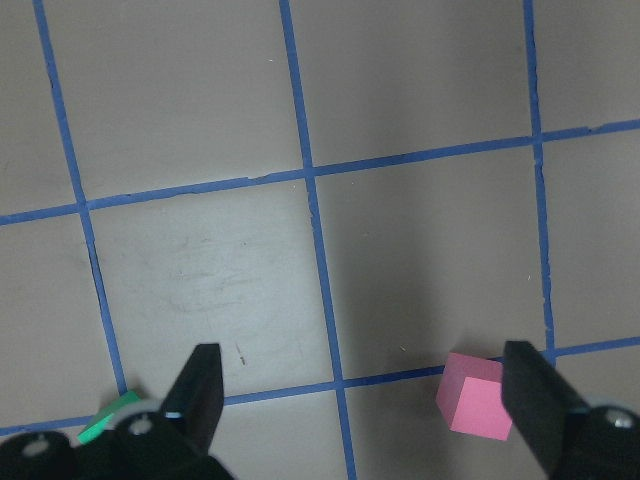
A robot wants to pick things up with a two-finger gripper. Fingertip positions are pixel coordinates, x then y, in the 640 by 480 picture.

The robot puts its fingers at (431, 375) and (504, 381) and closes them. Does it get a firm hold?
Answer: Yes

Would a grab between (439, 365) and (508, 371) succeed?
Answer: Yes

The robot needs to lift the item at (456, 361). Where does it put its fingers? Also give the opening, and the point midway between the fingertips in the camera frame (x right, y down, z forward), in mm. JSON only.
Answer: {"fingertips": [[434, 389], [506, 396]], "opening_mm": 78, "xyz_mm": [151, 164, 496]}

